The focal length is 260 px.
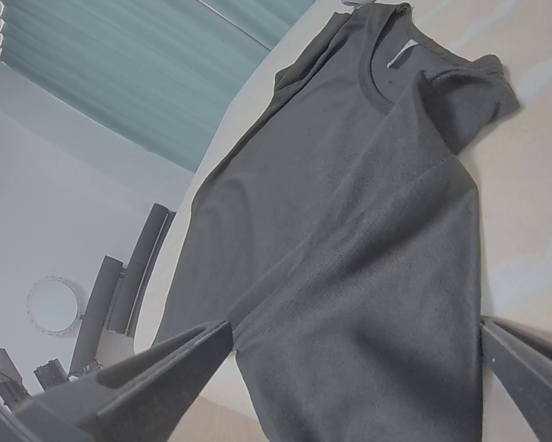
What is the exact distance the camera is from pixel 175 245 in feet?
2.52

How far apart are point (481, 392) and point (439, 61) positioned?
0.606 ft

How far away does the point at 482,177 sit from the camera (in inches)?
3.48

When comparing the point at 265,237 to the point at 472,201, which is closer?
the point at 472,201

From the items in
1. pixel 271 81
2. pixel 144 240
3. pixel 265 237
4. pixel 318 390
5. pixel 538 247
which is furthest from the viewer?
pixel 144 240

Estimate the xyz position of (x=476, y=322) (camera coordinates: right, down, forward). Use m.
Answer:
(0.066, 0.038, 0.070)

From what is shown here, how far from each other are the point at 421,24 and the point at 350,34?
0.14m

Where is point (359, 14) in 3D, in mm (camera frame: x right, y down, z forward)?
(93, -263, 262)

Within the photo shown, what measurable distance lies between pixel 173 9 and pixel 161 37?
0.762 feet

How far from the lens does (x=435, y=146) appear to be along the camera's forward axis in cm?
10.1

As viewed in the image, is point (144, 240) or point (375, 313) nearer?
point (375, 313)

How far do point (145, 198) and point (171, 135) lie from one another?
642mm

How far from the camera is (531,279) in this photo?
0.196 feet

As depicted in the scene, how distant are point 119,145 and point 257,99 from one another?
7.651 ft

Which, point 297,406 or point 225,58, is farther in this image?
point 225,58

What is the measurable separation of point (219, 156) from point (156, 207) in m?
2.01

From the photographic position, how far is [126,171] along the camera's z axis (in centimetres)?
241.9

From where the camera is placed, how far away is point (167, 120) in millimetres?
2251

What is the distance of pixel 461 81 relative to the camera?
10.3 cm

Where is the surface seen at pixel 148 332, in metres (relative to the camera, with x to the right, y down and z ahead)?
(-0.347, 0.292, 0.666)

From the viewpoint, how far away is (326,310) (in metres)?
0.13

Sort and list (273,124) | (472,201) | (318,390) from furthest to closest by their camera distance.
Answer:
(273,124) → (318,390) → (472,201)

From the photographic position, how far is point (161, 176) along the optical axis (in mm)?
2600
